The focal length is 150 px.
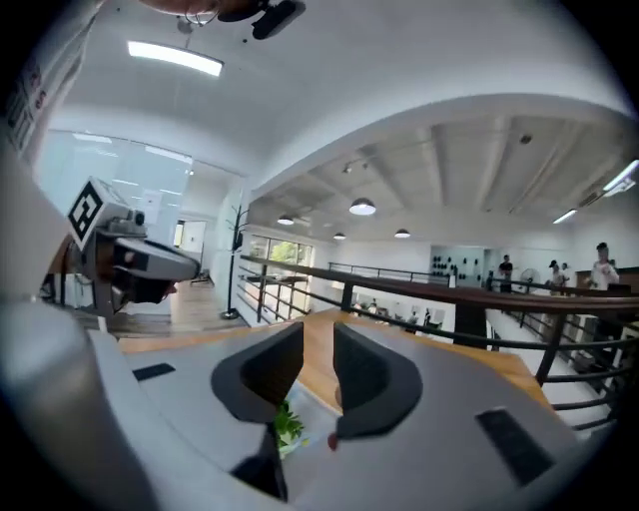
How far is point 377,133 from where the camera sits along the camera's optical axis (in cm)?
98.5

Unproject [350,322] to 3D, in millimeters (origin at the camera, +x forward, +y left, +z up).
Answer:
(726, -150, -355)

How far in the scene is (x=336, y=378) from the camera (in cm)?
33.2

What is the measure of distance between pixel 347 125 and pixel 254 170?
76.94 inches

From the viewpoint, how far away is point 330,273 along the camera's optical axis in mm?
1122

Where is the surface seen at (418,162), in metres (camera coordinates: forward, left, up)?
(2.946, -2.340, 2.200)

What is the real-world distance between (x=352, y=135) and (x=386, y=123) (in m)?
0.298

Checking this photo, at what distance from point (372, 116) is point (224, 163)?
232.7 cm

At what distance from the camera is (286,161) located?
1.749 metres

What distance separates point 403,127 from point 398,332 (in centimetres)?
137.2

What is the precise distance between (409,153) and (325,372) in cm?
403.1

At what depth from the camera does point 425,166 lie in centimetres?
300.9

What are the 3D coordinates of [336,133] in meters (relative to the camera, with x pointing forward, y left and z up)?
(1.155, -0.140, 1.090)

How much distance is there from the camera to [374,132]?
0.980 m

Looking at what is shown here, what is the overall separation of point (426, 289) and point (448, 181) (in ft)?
14.946

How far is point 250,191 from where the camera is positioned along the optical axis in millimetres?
2337

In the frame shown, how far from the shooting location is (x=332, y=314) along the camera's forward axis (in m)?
0.826

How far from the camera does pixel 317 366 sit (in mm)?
375
